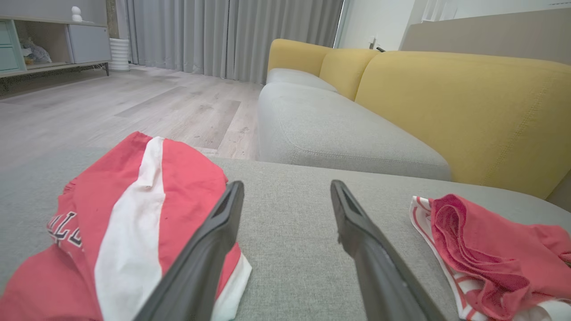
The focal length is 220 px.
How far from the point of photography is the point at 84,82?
189.2 cm

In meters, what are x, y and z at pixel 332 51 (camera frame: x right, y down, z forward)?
(0.513, -1.305, 2.385)

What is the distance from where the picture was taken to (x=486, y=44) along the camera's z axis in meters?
0.959

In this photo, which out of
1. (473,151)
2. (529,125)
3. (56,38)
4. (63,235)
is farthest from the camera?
(56,38)

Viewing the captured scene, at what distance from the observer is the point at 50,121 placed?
3.808ft

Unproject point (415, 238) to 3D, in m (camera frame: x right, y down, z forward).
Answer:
(0.150, 0.079, 0.250)

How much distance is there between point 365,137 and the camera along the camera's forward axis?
659 mm

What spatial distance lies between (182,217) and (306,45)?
283.4 cm

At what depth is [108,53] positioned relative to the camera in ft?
7.117

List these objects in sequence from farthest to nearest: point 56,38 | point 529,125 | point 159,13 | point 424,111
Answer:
point 159,13
point 56,38
point 424,111
point 529,125

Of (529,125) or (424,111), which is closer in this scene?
(529,125)

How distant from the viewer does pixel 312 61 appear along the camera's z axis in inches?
100.57

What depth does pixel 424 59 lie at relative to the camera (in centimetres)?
96.7

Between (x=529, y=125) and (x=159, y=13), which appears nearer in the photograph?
(x=529, y=125)

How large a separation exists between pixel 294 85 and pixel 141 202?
4.158 ft

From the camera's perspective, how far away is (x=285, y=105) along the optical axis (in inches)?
34.47

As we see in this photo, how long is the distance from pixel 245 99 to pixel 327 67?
0.937 metres

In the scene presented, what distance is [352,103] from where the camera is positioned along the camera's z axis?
3.767 feet

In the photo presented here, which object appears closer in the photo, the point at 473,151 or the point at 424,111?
the point at 473,151

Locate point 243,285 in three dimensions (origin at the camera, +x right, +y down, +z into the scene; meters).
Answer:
(-0.032, 0.089, 0.167)

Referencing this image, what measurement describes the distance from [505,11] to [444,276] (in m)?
1.696

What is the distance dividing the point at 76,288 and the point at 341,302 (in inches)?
7.34

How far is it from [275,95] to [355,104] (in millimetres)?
423
